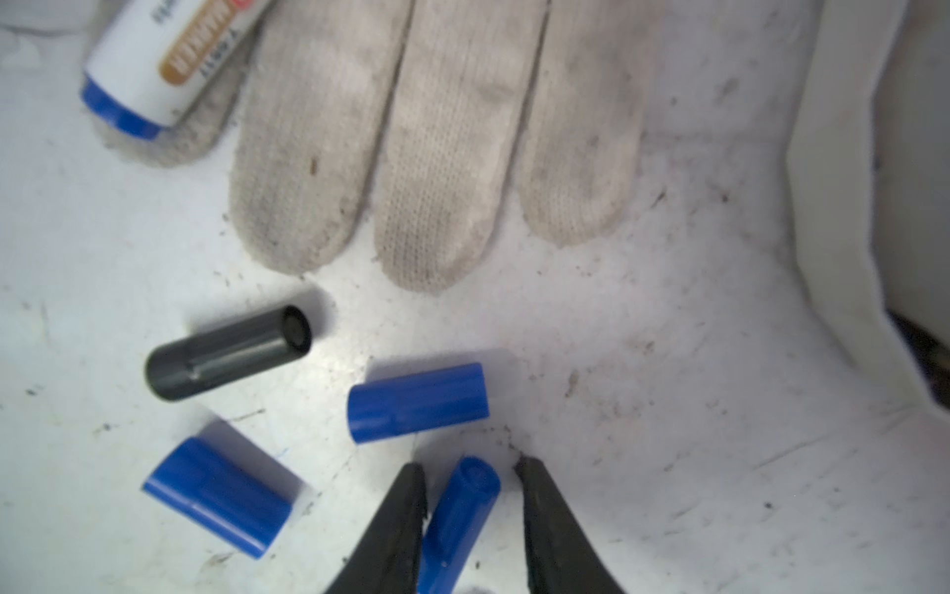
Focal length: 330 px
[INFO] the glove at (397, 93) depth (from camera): 2.9 in
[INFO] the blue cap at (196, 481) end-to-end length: 1.3 in
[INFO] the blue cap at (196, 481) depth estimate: 3.4 in
